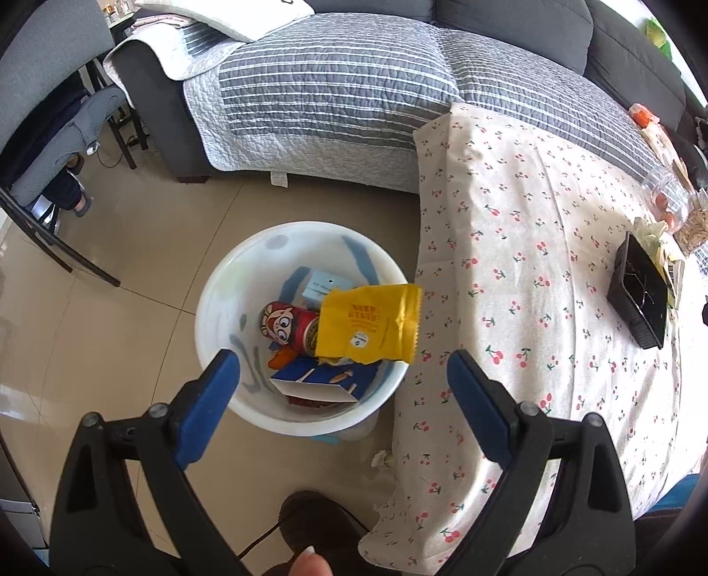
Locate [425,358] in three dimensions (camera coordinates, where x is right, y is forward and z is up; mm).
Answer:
(96, 298, -92)

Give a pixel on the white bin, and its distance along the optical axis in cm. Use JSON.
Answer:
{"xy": [213, 310], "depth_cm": 22.5}

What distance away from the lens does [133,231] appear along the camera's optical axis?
680 mm

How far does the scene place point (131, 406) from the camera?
44.7 cm

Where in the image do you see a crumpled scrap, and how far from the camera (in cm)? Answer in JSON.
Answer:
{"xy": [384, 459], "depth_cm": 38.4}

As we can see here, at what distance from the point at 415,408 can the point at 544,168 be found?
34.8cm

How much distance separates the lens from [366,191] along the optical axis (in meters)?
0.66

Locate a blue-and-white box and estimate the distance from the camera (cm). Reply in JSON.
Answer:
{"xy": [317, 386], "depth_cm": 24.1}

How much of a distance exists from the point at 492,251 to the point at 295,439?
0.44 m

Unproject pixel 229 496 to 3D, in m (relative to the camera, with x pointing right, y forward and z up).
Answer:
(-0.223, 0.375, -0.428)

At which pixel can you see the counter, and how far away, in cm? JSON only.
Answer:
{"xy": [553, 222], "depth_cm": 23.3}

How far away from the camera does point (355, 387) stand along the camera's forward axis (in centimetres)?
23.2

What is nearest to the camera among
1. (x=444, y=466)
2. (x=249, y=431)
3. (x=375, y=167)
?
(x=444, y=466)

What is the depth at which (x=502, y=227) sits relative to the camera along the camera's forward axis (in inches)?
9.34

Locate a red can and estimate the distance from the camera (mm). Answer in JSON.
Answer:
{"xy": [288, 326], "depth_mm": 290}

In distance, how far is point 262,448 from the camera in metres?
0.42

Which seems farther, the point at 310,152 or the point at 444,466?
the point at 310,152

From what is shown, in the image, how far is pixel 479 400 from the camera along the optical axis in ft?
0.25

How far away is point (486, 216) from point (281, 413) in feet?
0.89

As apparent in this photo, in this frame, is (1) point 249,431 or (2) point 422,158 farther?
(1) point 249,431

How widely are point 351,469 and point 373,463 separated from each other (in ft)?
0.18

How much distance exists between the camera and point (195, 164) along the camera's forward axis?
2.096 ft

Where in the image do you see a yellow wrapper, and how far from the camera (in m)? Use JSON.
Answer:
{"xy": [370, 324], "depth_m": 0.216}
